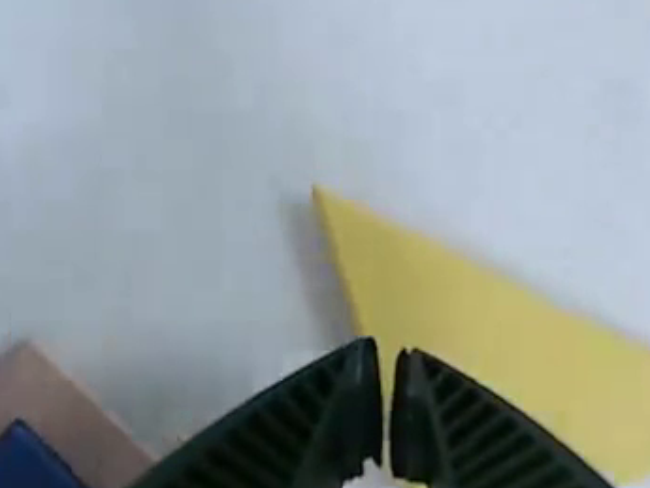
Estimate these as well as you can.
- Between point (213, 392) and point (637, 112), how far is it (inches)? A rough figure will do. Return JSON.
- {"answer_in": 4}
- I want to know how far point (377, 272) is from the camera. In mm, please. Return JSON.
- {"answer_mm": 176}
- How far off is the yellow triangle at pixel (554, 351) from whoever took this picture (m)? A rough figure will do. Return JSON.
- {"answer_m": 0.17}
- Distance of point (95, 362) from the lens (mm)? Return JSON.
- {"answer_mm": 179}
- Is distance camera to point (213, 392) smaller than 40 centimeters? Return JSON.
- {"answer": true}
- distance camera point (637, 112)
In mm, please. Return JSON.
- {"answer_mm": 193}
